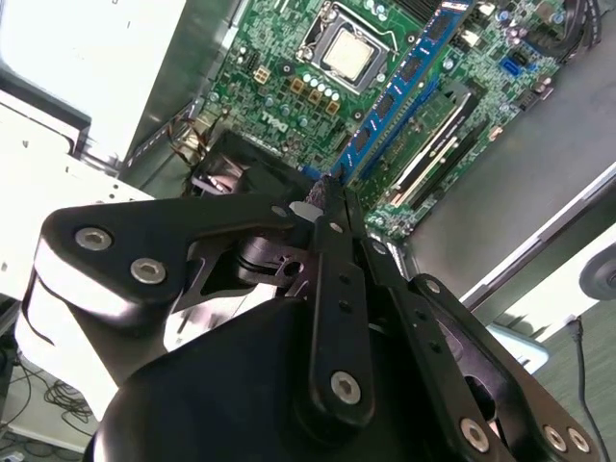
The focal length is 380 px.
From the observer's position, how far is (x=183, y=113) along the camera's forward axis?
1.034ft

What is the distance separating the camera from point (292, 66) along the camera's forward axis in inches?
12.81

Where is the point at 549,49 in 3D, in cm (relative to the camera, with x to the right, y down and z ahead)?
(18.1, -13.4, 28.1)

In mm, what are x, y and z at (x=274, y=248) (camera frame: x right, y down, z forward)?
(-9, 6, 111)

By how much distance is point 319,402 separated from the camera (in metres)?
0.060

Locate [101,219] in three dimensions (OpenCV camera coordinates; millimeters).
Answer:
(-42, -2, 78)

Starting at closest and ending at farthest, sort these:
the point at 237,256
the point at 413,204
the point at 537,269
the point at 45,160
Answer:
1. the point at 237,256
2. the point at 45,160
3. the point at 537,269
4. the point at 413,204

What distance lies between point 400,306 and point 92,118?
20.3cm

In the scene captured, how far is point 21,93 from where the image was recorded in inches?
7.93

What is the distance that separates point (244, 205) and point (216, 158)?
0.183m

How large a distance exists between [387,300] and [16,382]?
224.7cm

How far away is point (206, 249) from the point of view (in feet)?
0.309

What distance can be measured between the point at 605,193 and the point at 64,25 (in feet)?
0.979

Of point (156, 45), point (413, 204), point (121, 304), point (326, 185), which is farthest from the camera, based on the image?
point (413, 204)

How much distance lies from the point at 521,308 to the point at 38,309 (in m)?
0.526

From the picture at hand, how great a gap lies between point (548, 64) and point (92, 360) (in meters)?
0.380

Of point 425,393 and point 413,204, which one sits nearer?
point 425,393

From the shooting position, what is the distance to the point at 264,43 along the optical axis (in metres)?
0.317

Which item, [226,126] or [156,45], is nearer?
[156,45]

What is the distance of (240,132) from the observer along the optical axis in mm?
359

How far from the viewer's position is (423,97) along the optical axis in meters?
0.320

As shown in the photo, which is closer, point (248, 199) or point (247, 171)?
point (248, 199)

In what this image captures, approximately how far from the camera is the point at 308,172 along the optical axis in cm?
37.5
